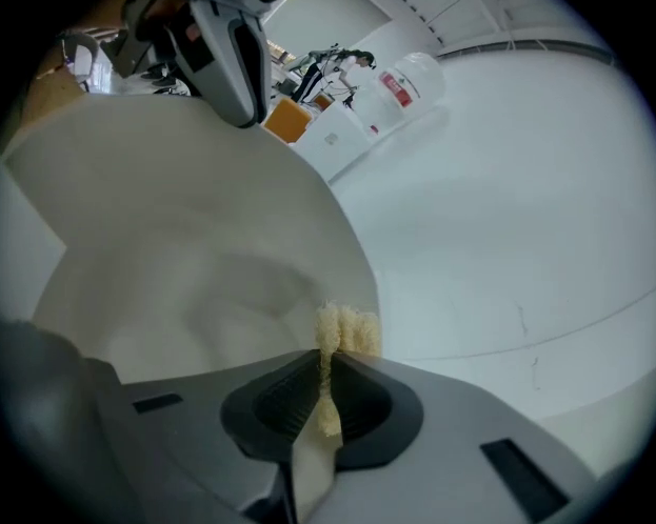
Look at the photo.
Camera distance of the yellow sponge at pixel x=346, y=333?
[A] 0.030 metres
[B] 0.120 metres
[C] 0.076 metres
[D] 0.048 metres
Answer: [B] 0.120 metres
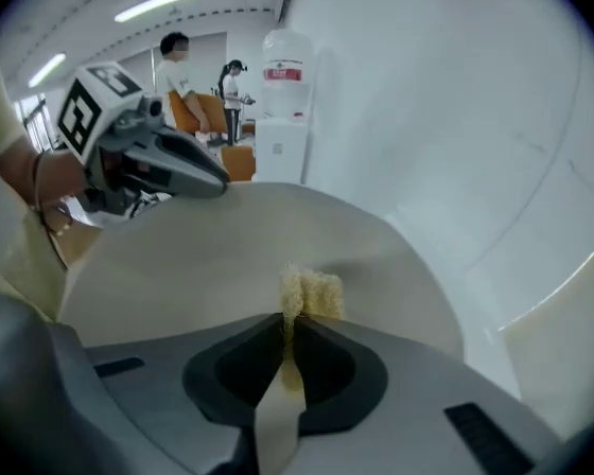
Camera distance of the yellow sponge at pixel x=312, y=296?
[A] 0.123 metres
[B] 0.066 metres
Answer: [A] 0.123 metres
